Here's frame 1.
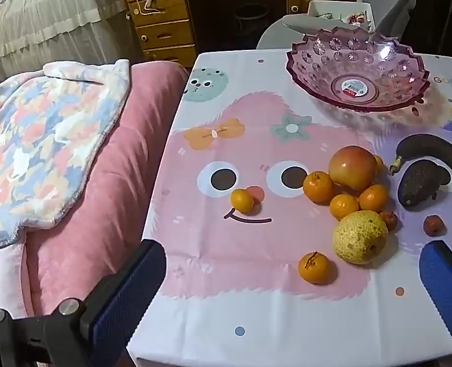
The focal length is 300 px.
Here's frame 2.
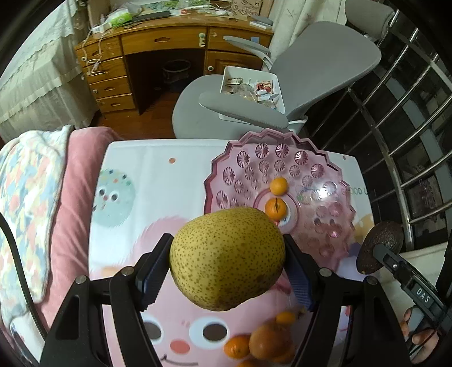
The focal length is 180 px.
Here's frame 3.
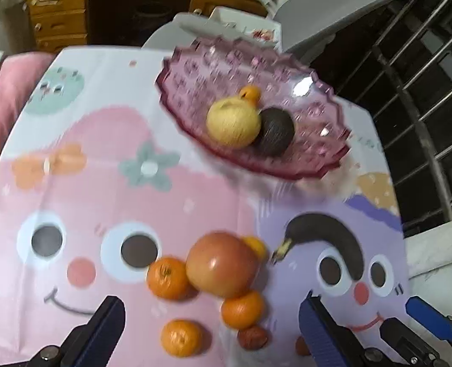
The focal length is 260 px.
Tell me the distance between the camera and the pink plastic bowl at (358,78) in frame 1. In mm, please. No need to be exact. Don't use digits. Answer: Five hundred fifty-four millimetres
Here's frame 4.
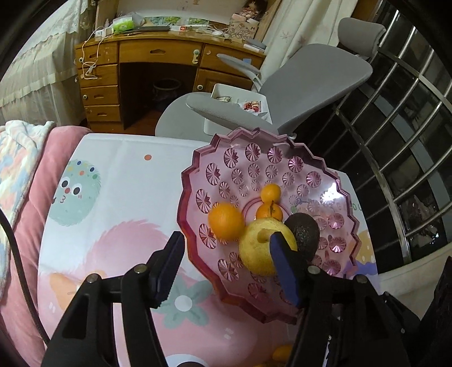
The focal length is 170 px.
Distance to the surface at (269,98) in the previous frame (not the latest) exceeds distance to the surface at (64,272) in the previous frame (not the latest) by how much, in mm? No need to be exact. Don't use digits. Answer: One hundred ninety-one millimetres
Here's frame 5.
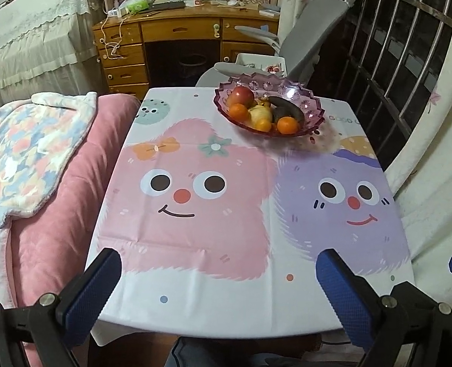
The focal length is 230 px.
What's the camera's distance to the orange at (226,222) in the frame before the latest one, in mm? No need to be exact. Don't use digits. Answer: One hundred seventy-five millimetres
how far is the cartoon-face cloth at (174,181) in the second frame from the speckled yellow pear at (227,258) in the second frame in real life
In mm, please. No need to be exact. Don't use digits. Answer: Two hundred fifty-five millimetres
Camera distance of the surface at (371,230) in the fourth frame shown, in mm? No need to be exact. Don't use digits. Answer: Four hundred ten millimetres
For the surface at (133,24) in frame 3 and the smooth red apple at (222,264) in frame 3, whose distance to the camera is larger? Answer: The surface at (133,24) in frame 3
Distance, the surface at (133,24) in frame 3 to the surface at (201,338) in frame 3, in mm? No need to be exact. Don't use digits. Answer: One thousand six hundred fifty-five millimetres
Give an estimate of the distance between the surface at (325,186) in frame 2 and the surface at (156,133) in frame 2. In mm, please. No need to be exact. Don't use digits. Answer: One thousand one hundred twenty millimetres
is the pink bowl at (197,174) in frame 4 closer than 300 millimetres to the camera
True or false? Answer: True
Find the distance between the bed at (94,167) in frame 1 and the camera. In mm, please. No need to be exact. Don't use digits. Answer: Seven hundred twenty-six millimetres
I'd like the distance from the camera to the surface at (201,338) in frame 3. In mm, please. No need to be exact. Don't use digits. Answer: Two hundred fourteen millimetres
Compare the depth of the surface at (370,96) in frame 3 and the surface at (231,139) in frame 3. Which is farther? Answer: The surface at (370,96) in frame 3
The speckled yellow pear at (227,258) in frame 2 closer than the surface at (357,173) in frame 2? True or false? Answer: True
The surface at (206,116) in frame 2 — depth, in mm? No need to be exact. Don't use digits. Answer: Six hundred thirty-seven millimetres
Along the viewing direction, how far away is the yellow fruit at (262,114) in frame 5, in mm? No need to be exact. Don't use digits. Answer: Four hundred ninety-seven millimetres
